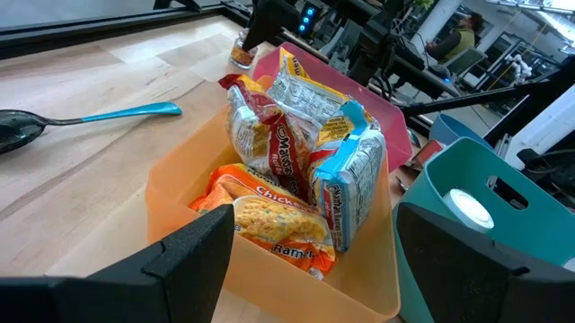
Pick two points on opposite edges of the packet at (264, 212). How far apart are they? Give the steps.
True span ≈ 11.4 cm
Endpoints: (209, 182), (334, 250)
Span in pixels = √((334 − 209)² + (250 − 182)²) = 142 px
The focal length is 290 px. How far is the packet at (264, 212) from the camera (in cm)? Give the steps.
Distance from the camera = focal length × true span ÷ span in pixels = 290 × 11.4 ÷ 142 = 23.3 cm
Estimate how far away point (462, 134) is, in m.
0.697
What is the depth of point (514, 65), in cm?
416.0
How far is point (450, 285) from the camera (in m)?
0.077
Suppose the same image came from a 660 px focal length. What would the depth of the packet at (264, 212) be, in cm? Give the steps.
Distance from the camera = focal length × true span ÷ span in pixels = 660 × 11.4 ÷ 142 = 53.0 cm
